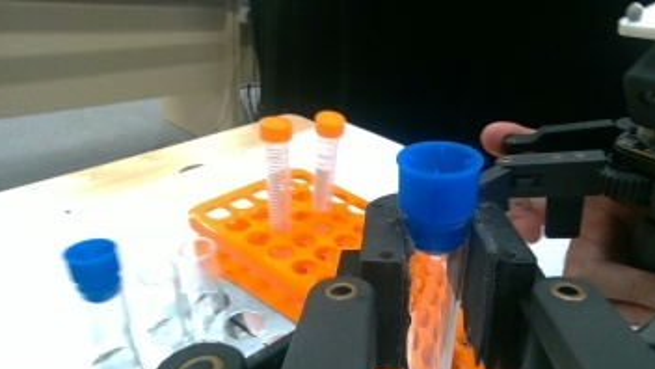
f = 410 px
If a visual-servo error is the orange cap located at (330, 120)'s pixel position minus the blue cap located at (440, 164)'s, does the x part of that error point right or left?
Left.

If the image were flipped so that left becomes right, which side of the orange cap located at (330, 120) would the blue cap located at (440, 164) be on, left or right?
Left.

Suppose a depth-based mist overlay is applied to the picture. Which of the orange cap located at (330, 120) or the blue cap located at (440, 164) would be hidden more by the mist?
The orange cap.

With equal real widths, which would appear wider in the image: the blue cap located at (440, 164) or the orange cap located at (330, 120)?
The blue cap.

